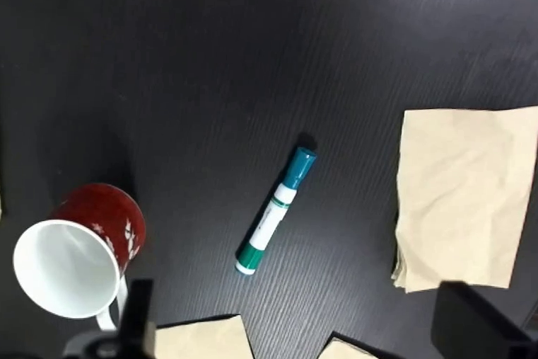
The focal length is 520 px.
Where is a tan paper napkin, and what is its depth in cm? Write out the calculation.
Location: (467, 199)
Endpoints: (396, 195), (529, 202)
Span in pixels = √((529 − 396)² + (202 − 195)²) = 133 px
Actual span ≈ 11.0 cm
Depth = focal length × actual span / span in pixels = 520 × 11.0 / 133 = 43.0 cm
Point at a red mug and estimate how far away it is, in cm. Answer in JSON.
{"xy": [107, 214], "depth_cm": 44.9}
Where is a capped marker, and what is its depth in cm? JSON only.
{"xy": [273, 214], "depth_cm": 46.9}
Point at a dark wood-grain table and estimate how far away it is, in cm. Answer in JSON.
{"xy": [177, 62], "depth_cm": 44.0}
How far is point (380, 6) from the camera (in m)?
0.40
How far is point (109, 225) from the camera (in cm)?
43.9
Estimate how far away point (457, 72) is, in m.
0.41
